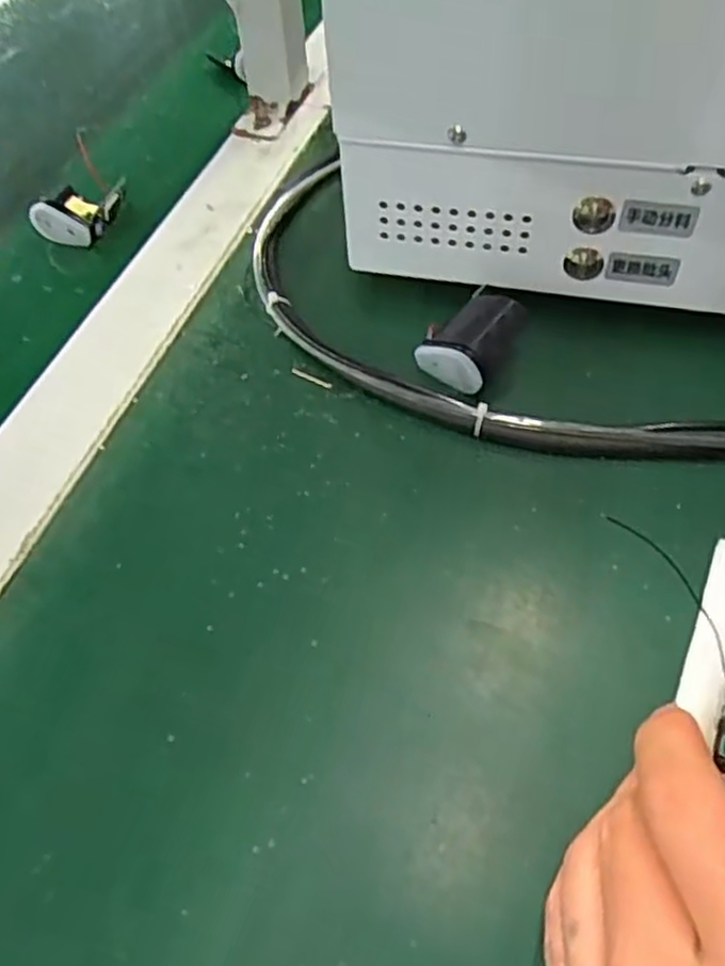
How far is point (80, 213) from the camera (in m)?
0.438
